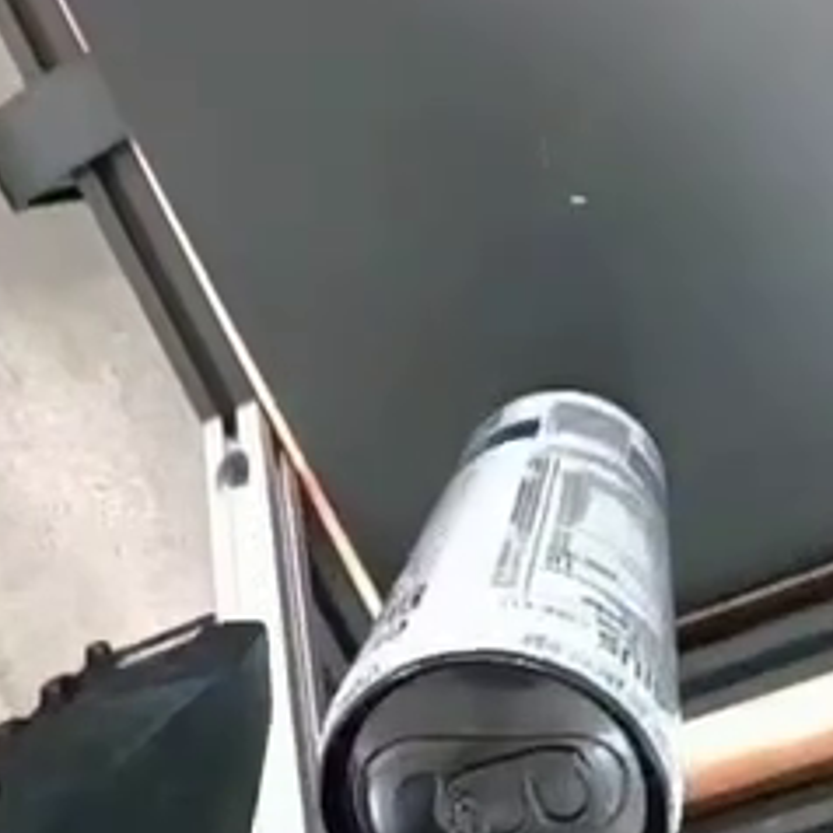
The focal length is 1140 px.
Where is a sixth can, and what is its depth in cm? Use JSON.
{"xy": [523, 670], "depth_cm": 16.6}
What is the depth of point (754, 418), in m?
0.305
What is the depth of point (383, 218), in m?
0.304
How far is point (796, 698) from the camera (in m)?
0.316
